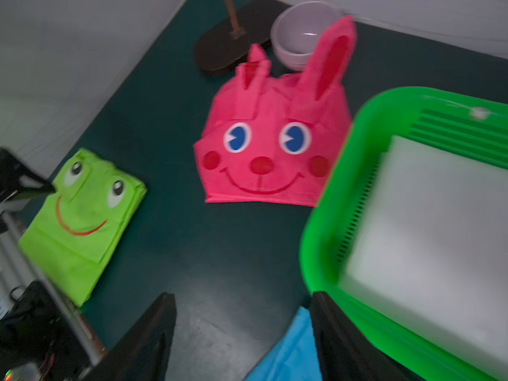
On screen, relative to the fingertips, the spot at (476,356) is lower.
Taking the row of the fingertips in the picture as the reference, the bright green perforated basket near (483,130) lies above it.
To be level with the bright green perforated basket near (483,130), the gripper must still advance 17.6 cm.
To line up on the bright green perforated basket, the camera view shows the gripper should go up.
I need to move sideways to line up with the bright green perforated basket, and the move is 26.9 cm right.
